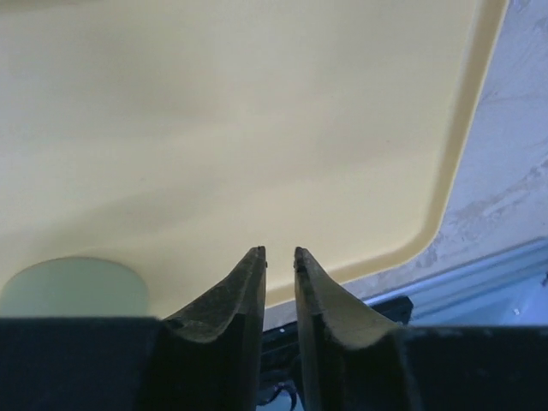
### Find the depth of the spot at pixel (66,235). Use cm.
20 centimetres.

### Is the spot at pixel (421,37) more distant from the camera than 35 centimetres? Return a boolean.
False

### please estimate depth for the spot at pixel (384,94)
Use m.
0.21 metres.

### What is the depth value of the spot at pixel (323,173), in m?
0.23 metres.

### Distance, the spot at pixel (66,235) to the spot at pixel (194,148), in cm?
9 centimetres.

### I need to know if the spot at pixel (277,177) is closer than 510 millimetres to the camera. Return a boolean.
True

